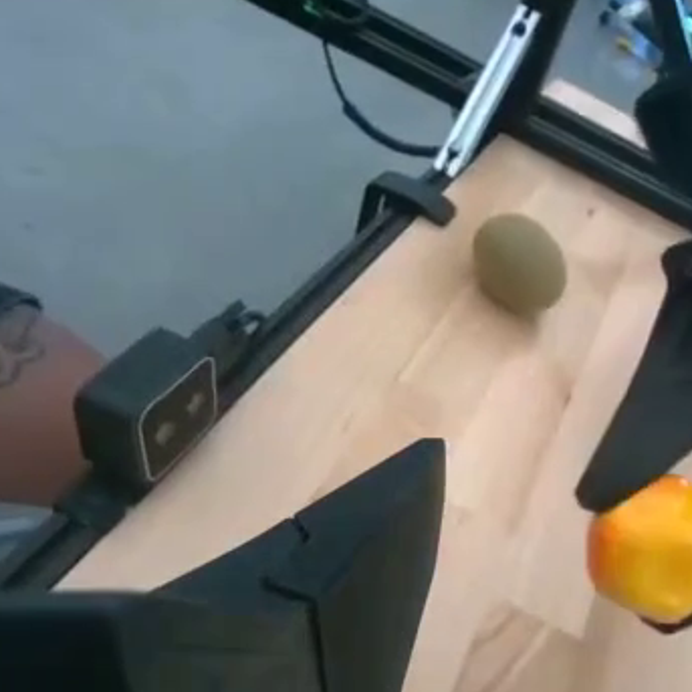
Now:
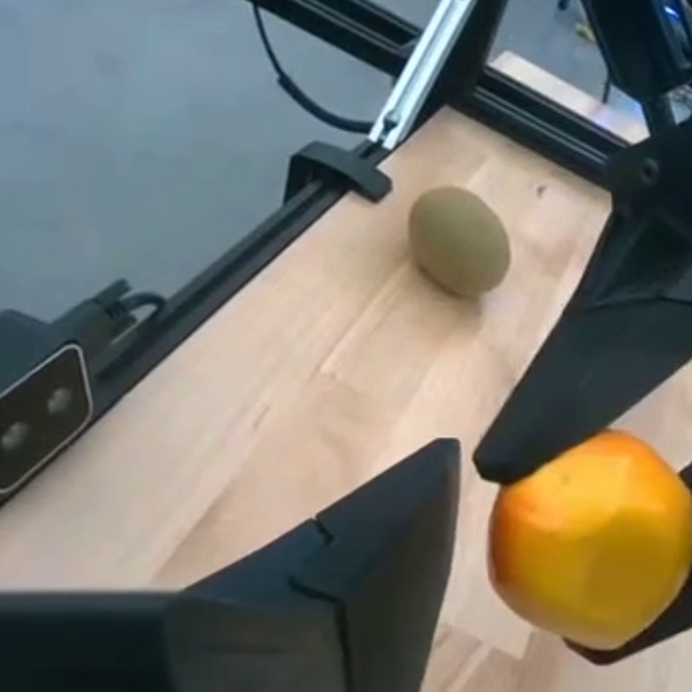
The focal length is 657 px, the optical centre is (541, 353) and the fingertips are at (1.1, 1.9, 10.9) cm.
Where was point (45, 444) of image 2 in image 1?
[183, 441]
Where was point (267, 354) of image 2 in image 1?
[352, 365]
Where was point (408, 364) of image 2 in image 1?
[475, 374]
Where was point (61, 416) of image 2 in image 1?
[196, 417]
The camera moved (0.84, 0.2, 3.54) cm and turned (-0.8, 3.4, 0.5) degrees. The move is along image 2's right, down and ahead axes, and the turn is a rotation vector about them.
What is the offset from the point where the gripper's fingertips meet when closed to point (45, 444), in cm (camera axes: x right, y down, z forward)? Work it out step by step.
In image 1: (183, 441)
Lens distortion: small
With the camera's turn undone = (183, 441) rotated by (0.8, -3.4, -0.5) degrees = (132, 438)
Shift in x = 132 - 45 = 87 px
Pixels from centre = 132 - 541 = -409 px
Depth = (focal length × move right - pixels from centre × move ahead) / shift = (657 × 0.84 - (-409) × 3.54) / 87 = (551.88 - (-1447.86)) / 87 = 1999.74 / 87 = 23.0 cm
Right of the camera ≈ -17.6 cm
Down from the camera ≈ 3.2 cm
Offset = (right, down, depth) - fingertips = (-17.6, 3.2, 23.0) - (1.1, 1.9, 10.9) = (-18.7, 1.3, 12.1) cm
Between the fingers? no
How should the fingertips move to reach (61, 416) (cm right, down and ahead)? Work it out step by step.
In image 1: (196, 417)
Lens distortion: small
With the camera's turn undone = (196, 417) rotated by (0.8, -3.4, -0.5) degrees = (146, 413)
Shift in x = 146 - 61 = 85 px
Pixels from centre = 146 - 541 = -395 px
Depth = (focal length × move right - pixels from centre × move ahead) / shift = (657 × 0.84 - (-395) × 3.54) / 85 = (551.88 - (-1398.3)) / 85 = 1950.18 / 85 = 22.9 cm
Right of the camera ≈ -17.0 cm
Down from the camera ≈ 2.2 cm
Offset = (right, down, depth) - fingertips = (-17.0, 2.2, 22.9) - (1.1, 1.9, 10.9) = (-18.1, 0.3, 12.0) cm
Between the fingers? no
